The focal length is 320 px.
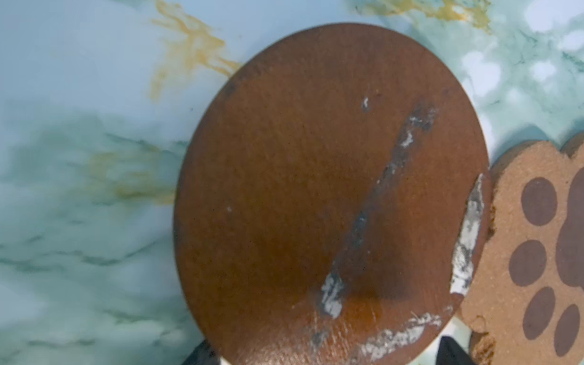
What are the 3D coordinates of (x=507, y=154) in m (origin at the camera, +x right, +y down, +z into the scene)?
(0.096, -0.011, 0.132)

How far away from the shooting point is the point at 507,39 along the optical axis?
0.126 meters

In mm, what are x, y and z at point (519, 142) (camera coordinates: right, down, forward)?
(104, -17, 136)

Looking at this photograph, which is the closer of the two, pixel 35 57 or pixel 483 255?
pixel 35 57

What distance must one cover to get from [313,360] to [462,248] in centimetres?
6.9

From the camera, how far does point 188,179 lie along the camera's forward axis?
90 mm

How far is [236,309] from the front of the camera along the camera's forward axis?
0.097 m

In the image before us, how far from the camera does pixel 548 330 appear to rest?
14.9cm

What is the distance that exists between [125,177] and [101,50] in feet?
0.104

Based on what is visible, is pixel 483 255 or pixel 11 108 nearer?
pixel 11 108

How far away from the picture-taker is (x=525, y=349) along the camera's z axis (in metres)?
0.145

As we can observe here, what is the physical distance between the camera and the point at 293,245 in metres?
0.099

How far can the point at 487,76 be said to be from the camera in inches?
4.93

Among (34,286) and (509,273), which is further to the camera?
(509,273)

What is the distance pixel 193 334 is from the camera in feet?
0.341

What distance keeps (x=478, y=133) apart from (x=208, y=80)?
97 millimetres

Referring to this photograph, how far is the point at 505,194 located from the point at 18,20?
17.1 centimetres

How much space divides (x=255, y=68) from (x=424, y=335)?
0.108m

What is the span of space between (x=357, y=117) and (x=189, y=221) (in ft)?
0.192

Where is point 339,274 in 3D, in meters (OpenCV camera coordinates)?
(0.017, 0.028, 0.105)

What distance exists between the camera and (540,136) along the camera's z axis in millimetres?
139
